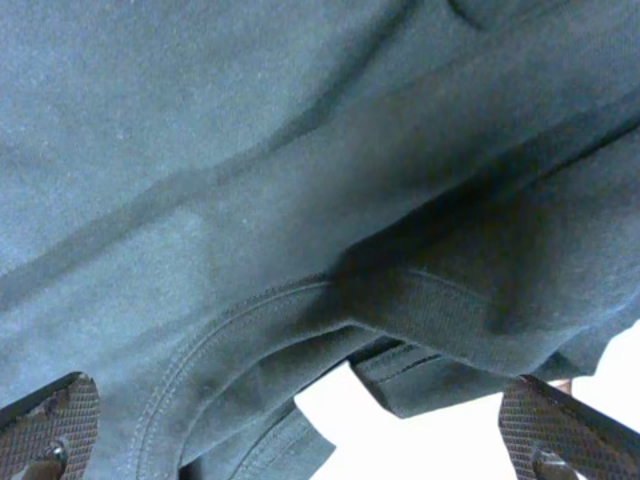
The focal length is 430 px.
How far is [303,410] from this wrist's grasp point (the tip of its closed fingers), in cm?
9.1

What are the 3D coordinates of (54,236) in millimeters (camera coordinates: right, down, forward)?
(-107, -1, 168)

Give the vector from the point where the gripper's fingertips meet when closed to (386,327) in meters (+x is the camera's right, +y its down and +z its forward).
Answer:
(0.027, -0.004, 0.055)

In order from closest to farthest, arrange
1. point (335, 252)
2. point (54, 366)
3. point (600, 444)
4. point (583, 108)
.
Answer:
point (600, 444) < point (583, 108) < point (335, 252) < point (54, 366)

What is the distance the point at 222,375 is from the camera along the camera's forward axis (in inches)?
6.95

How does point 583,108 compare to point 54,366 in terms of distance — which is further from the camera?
point 54,366

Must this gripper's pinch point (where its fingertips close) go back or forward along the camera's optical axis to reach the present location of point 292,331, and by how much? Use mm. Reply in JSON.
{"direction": "forward", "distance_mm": 71}

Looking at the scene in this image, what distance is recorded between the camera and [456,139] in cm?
14.1

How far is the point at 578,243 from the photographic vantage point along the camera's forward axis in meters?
0.130

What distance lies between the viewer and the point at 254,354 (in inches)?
6.76

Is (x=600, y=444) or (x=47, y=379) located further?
(x=47, y=379)

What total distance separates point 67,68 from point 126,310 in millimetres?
93

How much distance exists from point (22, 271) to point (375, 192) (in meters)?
0.148

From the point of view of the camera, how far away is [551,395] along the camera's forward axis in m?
0.082

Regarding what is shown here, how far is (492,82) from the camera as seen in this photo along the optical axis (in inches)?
5.24

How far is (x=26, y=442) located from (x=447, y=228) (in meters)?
0.129

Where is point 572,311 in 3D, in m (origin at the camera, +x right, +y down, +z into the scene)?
(0.076, 0.022, 0.134)

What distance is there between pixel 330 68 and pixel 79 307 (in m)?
0.137

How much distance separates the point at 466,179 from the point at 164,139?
105mm

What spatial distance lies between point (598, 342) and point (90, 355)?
0.659ft

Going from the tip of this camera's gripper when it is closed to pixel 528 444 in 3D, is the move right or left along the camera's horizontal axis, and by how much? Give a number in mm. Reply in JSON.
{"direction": "right", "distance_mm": 46}

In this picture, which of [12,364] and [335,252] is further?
[12,364]

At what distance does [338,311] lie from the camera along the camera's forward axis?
0.158m

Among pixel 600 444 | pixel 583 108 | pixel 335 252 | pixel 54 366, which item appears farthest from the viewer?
pixel 54 366

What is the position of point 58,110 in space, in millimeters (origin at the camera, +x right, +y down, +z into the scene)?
(-95, -47, 152)

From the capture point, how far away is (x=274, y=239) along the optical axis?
16.0 cm

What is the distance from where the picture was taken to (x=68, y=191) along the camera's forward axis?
16.2 centimetres
